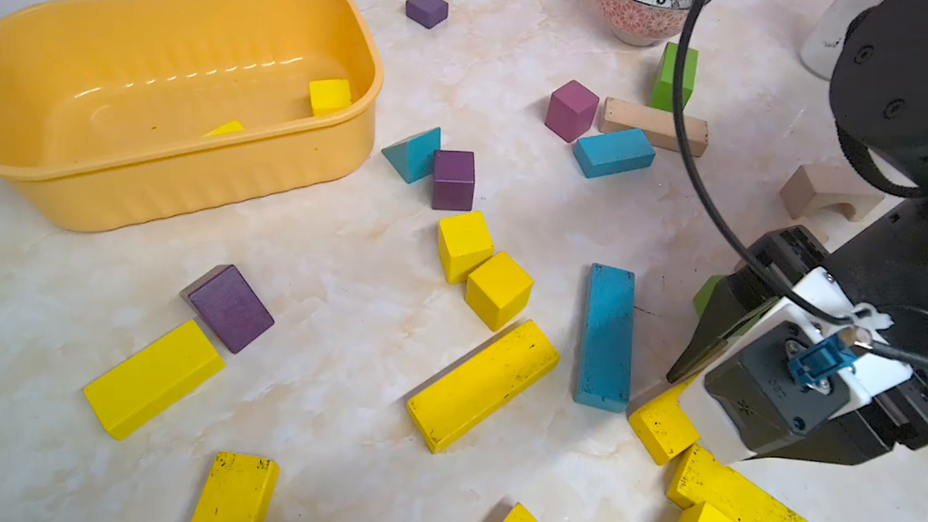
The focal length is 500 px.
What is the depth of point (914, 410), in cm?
20.6
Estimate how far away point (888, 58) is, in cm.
16.6
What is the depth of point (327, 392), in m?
0.292
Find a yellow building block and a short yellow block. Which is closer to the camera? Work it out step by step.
Yellow building block: at (502, 370), depth ~ 29.4 cm
Short yellow block: at (231, 509), depth ~ 24.2 cm
Compare the depths: 24.2 < 29.4
Closer to the camera: short yellow block
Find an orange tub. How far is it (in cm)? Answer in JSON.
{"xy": [101, 82], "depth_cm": 38.6}
